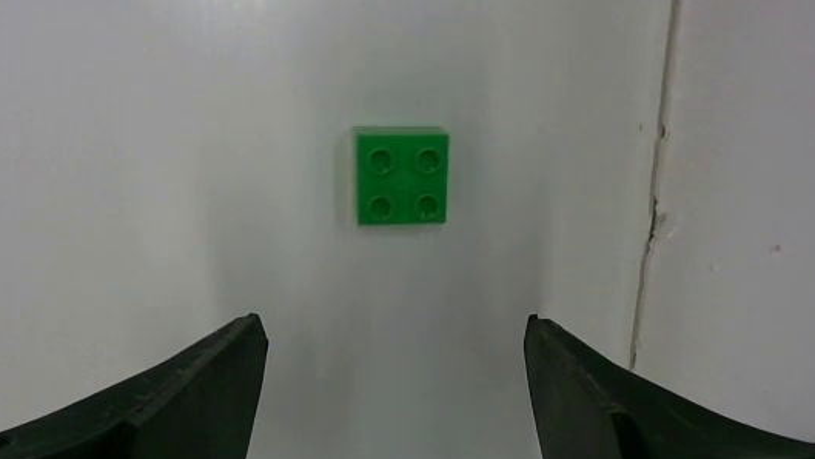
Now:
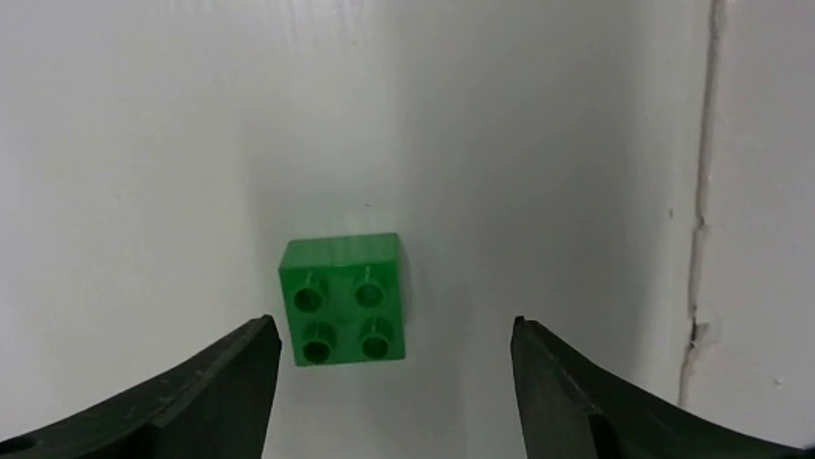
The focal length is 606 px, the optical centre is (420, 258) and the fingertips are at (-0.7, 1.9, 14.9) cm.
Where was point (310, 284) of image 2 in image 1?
[382, 146]
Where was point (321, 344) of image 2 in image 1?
[385, 200]
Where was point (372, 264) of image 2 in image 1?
[431, 136]
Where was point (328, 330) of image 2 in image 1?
[392, 189]
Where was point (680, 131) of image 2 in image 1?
[651, 60]
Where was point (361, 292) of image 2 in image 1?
[422, 158]
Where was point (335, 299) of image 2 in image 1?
[400, 162]
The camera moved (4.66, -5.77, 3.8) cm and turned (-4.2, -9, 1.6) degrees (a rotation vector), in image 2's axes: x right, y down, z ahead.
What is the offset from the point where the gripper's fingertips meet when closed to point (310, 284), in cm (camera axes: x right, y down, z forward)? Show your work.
Same point in image 1: (382, 146)
Lens distortion: small
Without the rotation = (382, 146) rotated by (4.2, 9, -1.6) degrees = (474, 99)
Disparity in y = 99 - 284 = -185 px
Pixels from centre = 99 - 258 = -159 px
Depth = (focal length * move down - pixels from centre * move ahead) / disparity = (606 * (-5.77) - (-159) * 3.8) / (-185) = (-3496.62 - (-604.2)) / (-185) = -2892.42 / (-185) = 15.6 cm
Right of the camera = (x - centre x) * depth / focal length = (310 - 420) * 15.6 / 606 = -2.8 cm
Down from the camera = (y - centre y) * depth / focal length = (284 - 258) * 15.6 / 606 = 0.7 cm
Offset = (right, down, depth) - fingertips = (-2.8, 0.7, 15.6) - (-0.7, 1.9, 14.9) = (-2.1, -1.2, 0.7) cm
If I closed now, would that point be between the fingertips? maybe
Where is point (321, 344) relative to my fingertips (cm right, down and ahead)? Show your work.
Same point in image 1: (385, 200)
Lens distortion: small
Without the rotation = (385, 200) rotated by (4.2, 9, -1.6) degrees = (478, 154)
Disparity in y = 154 - 344 = -190 px
Pixels from centre = 154 - 258 = -104 px
Depth = (focal length * move down - pixels from centre * move ahead) / disparity = (606 * (-5.77) - (-104) * 3.8) / (-190) = (-3496.62 - (-395.2)) / (-190) = -3101.42 / (-190) = 16.3 cm
Right of the camera = (x - centre x) * depth / focal length = (321 - 420) * 16.3 / 606 = -2.7 cm
Down from the camera = (y - centre y) * depth / focal length = (344 - 258) * 16.3 / 606 = 2.3 cm
Offset = (right, down, depth) - fingertips = (-2.7, 2.3, 16.3) - (-0.7, 1.9, 14.9) = (-2.0, 0.4, 1.4) cm
If I closed now, would that point be between the fingertips? maybe
